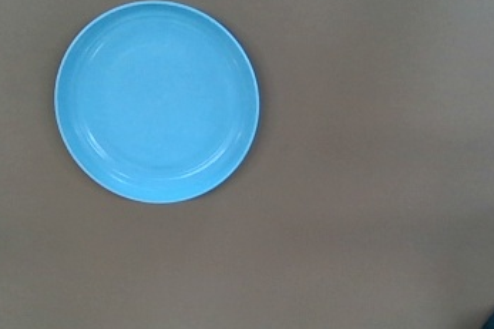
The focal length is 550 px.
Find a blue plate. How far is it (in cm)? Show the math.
Location: (155, 97)
Opposite edges: (56, 102), (258, 102)
Size in the image = 258 - 56 = 202 px
Real size ~ 20.2 cm
Distance = focal length * real size / size in the image = 550 * 20.2 / 202 = 55.0 cm
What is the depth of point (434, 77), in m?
0.56
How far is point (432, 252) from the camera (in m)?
0.61
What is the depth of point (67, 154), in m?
0.58
